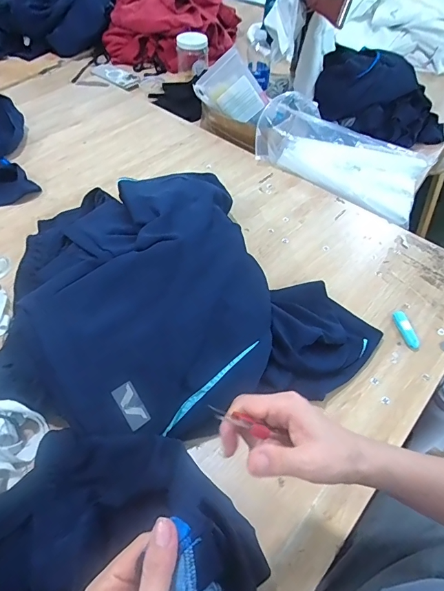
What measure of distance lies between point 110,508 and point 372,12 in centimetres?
156.1

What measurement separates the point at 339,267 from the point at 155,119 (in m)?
0.634

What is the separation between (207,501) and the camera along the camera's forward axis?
16.43 inches

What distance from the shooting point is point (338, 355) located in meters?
0.573

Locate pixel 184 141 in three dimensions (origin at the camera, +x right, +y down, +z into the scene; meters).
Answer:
(-0.088, -0.369, 0.932)

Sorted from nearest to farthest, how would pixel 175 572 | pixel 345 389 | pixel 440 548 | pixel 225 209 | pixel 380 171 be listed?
pixel 175 572 → pixel 440 548 → pixel 345 389 → pixel 225 209 → pixel 380 171

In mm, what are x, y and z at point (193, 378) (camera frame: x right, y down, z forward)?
(-35, 106, 489)

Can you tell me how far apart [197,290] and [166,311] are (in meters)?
0.052

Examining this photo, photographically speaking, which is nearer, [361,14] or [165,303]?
[165,303]

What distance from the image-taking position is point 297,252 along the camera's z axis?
725mm

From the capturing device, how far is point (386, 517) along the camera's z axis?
17.78 inches

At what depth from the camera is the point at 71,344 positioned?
0.465 meters

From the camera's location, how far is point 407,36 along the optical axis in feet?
4.116

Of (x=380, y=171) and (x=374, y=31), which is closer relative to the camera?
(x=380, y=171)

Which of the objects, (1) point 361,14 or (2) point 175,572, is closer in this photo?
(2) point 175,572

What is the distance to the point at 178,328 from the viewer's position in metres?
0.496

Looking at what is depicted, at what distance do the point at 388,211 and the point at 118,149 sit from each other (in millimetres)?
629

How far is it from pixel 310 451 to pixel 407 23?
1476 mm

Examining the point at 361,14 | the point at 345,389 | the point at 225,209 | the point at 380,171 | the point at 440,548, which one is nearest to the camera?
the point at 440,548

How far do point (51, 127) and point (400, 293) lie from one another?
88.9 cm

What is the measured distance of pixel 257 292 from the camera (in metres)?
0.581

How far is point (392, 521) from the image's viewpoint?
0.445 meters

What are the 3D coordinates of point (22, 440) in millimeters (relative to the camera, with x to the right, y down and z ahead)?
(-263, 191, 516)
